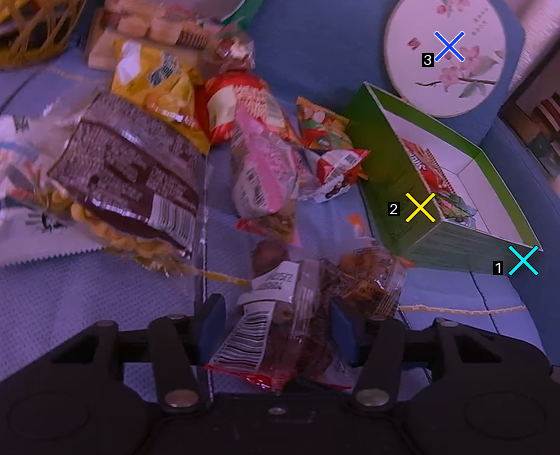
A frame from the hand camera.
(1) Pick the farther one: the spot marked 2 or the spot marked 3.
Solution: The spot marked 3 is farther.
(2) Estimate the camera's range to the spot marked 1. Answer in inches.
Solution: About 14.0 in from the camera.
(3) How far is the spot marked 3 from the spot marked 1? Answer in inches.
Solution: Approximately 12.1 in.
